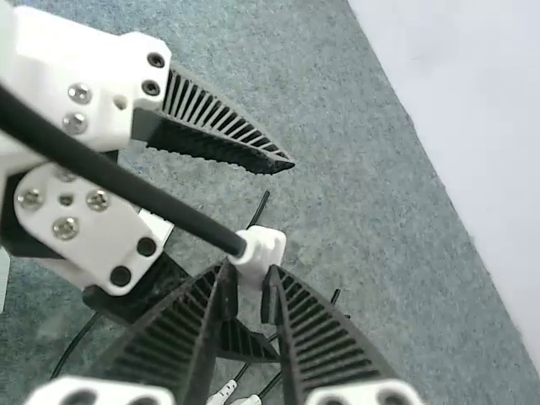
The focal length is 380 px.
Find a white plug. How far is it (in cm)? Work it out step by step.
Position in the image: (260, 245)
Edges: (247, 283), (265, 227)
Apparent size = √((265 - 247)² + (283 - 227)²) = 59 px
Actual size ≈ 2.0 cm
Distance from the camera = focal length × actual size / apparent size = 380 × 2.0 / 59 = 12.9 cm
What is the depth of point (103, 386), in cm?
7.0
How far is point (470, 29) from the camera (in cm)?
45.1
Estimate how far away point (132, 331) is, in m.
0.088
